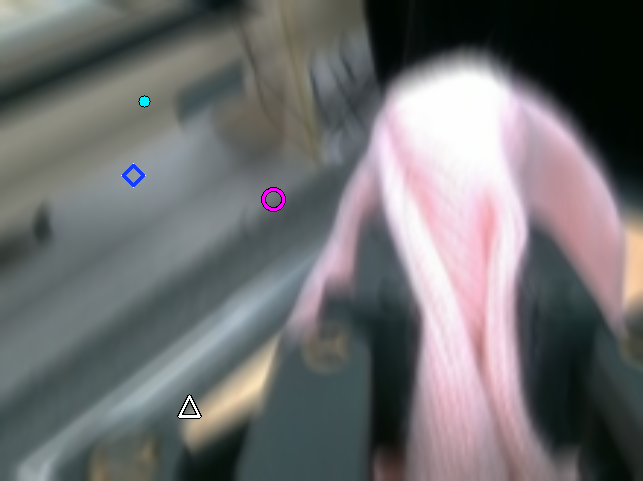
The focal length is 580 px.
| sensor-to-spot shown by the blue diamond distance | 1.96 m |
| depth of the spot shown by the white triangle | 1.26 m |
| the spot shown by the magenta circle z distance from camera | 1.73 m |
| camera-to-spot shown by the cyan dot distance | 1.40 m |
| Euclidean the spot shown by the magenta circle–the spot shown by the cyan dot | 0.48 m |
